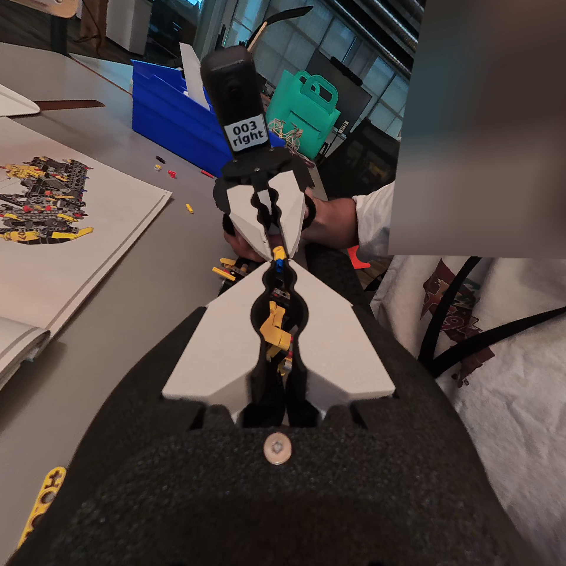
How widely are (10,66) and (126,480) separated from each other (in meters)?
0.642

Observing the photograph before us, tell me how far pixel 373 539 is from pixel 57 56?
2.788 feet

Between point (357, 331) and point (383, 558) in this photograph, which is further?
point (357, 331)

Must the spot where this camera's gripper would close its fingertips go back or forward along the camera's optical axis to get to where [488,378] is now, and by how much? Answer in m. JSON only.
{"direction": "forward", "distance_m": 0.062}

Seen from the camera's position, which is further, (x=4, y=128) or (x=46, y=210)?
(x=4, y=128)

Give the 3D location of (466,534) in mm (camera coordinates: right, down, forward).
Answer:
(30, 42, 39)

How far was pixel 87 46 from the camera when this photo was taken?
2.869 metres

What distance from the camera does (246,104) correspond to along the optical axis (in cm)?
21.5

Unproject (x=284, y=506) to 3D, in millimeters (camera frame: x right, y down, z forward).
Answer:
(0, 40, 42)

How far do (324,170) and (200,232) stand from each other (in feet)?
4.179

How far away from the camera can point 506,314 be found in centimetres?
22.2

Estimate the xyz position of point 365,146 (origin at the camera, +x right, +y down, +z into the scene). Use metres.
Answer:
(0.448, -0.743, 1.294)

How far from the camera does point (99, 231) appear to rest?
24.0 cm

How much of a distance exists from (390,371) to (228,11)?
7345 mm

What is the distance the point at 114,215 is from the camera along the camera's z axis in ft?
0.875

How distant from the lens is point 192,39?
182.94 inches

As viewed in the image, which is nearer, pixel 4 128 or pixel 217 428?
pixel 217 428

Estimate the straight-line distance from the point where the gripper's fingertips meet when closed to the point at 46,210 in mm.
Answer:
243

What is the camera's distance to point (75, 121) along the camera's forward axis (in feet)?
1.184

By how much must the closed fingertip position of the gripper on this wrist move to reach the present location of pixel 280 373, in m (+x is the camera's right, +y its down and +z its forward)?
(-0.002, 0.090, 0.045)

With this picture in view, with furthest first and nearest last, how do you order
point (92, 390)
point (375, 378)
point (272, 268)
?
point (92, 390)
point (272, 268)
point (375, 378)

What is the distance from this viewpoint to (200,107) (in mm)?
407

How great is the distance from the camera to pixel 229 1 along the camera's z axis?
4.742 m

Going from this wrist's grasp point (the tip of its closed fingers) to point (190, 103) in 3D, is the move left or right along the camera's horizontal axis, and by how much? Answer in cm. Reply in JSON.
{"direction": "left", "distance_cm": 15.7}

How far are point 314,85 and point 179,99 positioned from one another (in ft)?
4.313

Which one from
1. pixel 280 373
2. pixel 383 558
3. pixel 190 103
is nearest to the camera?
pixel 383 558

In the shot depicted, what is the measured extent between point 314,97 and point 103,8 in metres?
3.695
